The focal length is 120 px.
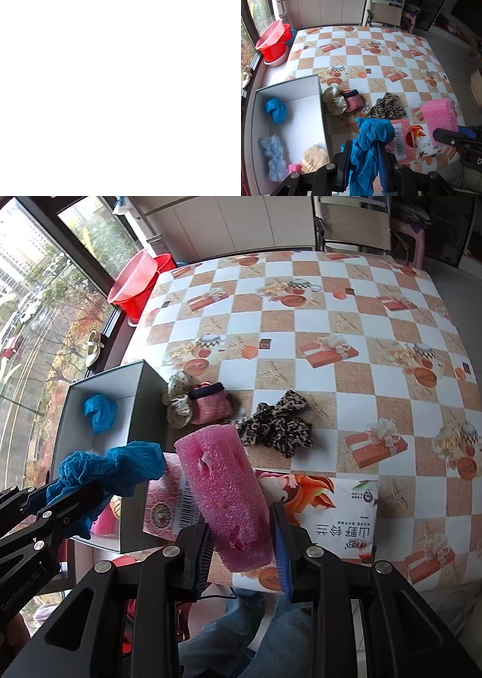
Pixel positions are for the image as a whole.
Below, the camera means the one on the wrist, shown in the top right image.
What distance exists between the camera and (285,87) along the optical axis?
0.911 feet

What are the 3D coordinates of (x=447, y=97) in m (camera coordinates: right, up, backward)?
(0.402, 0.016, -0.446)

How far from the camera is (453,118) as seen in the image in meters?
0.119

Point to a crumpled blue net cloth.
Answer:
(370, 146)

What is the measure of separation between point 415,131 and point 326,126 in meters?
0.244

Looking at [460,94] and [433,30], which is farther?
[433,30]

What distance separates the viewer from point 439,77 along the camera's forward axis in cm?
50.1

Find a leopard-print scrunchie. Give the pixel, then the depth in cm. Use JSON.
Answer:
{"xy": [386, 106], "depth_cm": 35.5}

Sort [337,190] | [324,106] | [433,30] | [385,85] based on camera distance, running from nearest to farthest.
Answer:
[337,190]
[324,106]
[385,85]
[433,30]

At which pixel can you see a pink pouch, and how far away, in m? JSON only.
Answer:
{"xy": [354, 101], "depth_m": 0.334}

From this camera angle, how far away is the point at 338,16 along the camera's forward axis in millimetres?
1336

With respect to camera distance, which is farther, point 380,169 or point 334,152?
point 334,152

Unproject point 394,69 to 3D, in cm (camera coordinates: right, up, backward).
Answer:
(13.2, 11.7, -46.2)

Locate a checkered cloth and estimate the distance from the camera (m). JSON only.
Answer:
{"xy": [376, 60], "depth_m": 0.473}

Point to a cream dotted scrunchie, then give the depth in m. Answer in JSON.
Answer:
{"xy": [334, 100], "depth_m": 0.311}

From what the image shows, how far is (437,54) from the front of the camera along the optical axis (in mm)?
1577

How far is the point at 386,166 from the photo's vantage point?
0.072 m

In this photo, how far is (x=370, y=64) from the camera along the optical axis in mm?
455

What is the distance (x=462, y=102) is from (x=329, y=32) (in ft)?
5.849

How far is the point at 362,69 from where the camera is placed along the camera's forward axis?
1.428 ft

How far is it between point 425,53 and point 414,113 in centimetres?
41.0

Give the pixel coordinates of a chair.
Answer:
[386, 12]

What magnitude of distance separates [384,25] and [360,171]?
1.779 m
